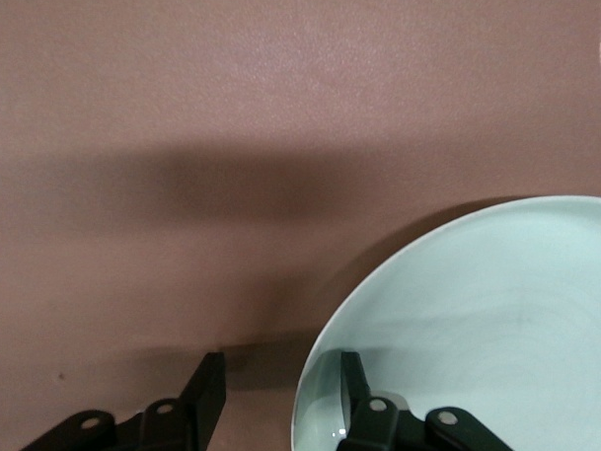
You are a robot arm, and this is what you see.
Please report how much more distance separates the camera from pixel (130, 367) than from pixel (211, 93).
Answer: 2.4 centimetres.
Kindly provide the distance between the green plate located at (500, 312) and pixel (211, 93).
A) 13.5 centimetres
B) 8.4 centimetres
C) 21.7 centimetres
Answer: A) 13.5 centimetres
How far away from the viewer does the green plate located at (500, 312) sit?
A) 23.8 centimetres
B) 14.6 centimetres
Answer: B) 14.6 centimetres
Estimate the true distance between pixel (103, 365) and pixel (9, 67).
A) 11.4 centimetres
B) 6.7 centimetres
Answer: A) 11.4 centimetres
